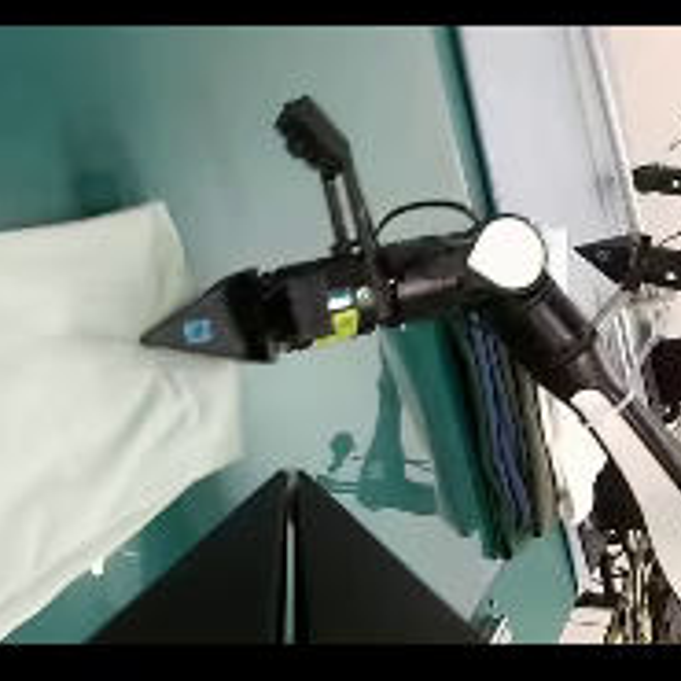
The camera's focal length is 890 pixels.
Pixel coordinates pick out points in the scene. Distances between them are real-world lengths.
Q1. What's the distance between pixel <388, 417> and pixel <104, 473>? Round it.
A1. 37cm

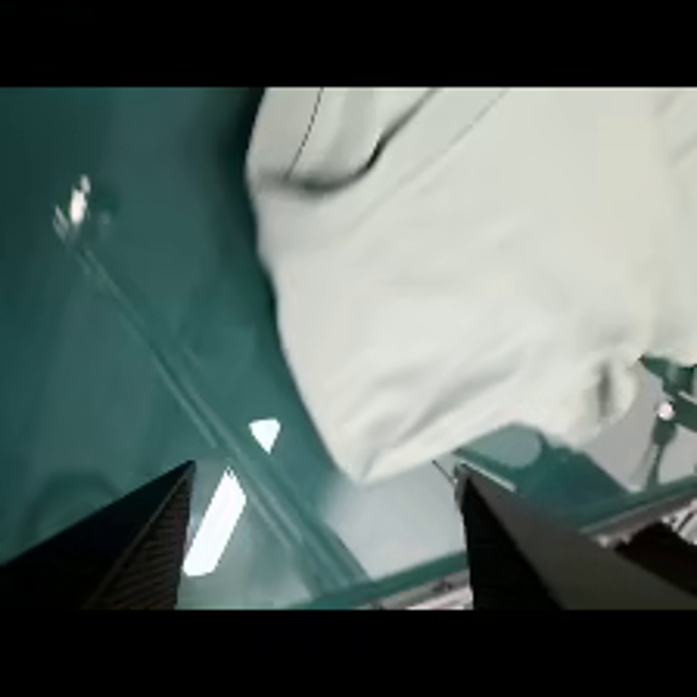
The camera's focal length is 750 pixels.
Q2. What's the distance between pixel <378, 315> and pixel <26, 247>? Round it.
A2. 15cm

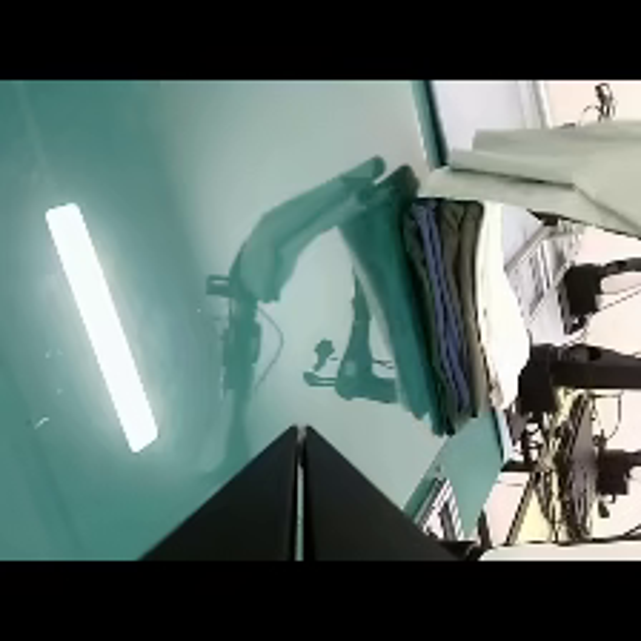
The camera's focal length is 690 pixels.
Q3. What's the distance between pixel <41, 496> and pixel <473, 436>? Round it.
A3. 84cm

